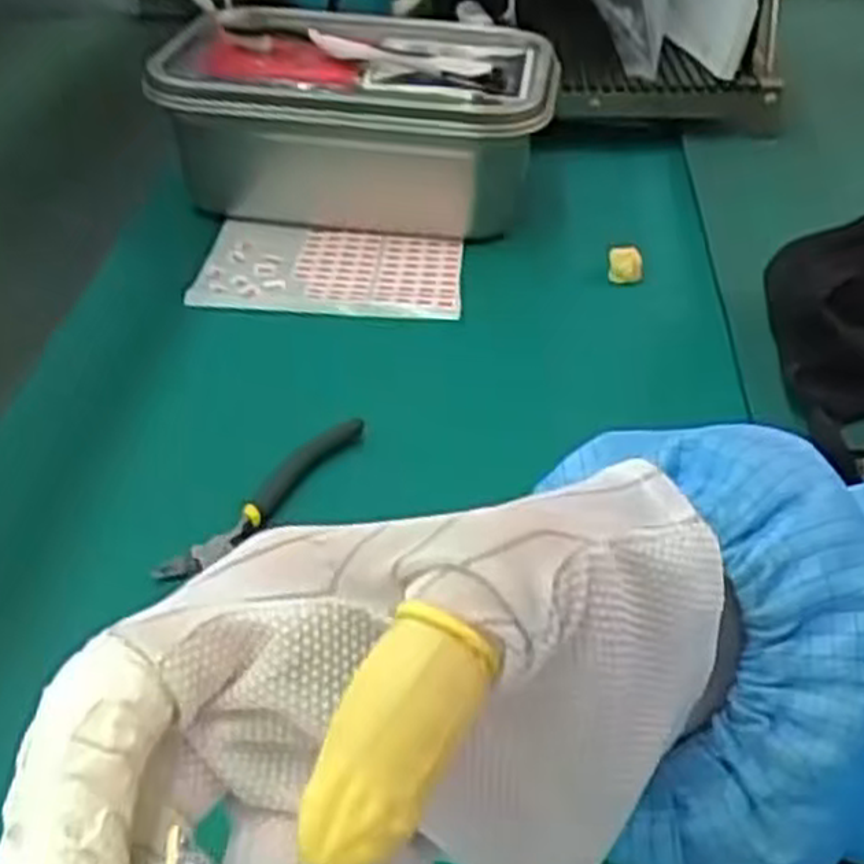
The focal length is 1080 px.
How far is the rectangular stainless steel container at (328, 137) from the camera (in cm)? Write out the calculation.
Endpoints: (143, 81), (553, 117)
Real size ≈ 26.2 cm
Size in pixels = sqrt((553 - 143)^2 + (117 - 81)^2) = 412 px
Distance = focal length * real size / size in pixels = 1080 * 26.2 / 412 = 68.7 cm
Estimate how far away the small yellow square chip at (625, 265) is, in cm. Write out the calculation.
Endpoints: (625, 245), (625, 285)
Real size ≈ 2.4 cm
Size in pixels = 285 - 245 = 40 px
Distance = focal length * real size / size in pixels = 1080 * 2.4 / 40 = 64.8 cm
